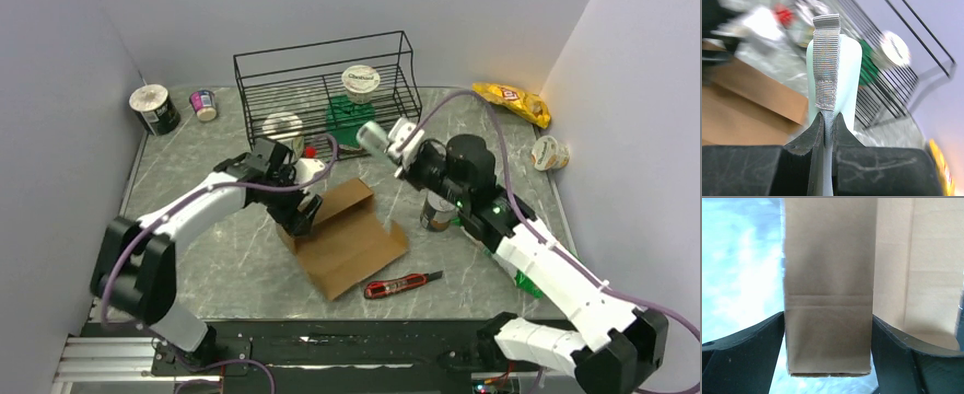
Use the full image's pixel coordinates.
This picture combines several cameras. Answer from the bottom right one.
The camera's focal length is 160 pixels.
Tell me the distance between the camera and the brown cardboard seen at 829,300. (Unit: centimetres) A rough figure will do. The camera is 12 centimetres from the brown cardboard seen at 829,300.
